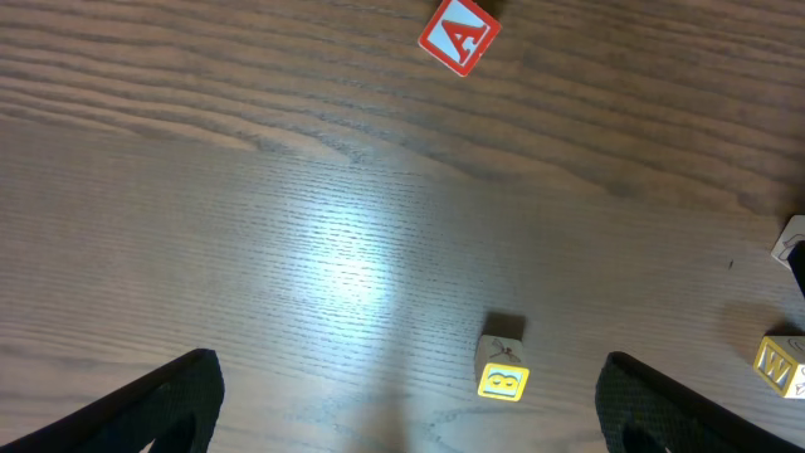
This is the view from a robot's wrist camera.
Before grasping the red-and-white block, what lateral and vertical alignment move is needed? Answer in a sentence. -> Getting the TCP in line with the red-and-white block takes 1.1in to the right and 2.8in up.
If the end effector travels 2.3in straight along where it's pointed, does it stop short of the yellow-faced cube seen at [781, 352]? Write 1 for yes and 0 for no. -> 1
Estimate the left/right move needed to align the gripper with the yellow-faced cube seen at [781, 352]. Answer in a sentence. -> Measured sideways from the fingers, the position of the yellow-faced cube seen at [781, 352] is 9.9in to the right.
Question for the scene: gripper goes 3in ahead in its facing direction — is the red-and-white block still beyond it? Write 1 for yes and 0 for no. -> 1
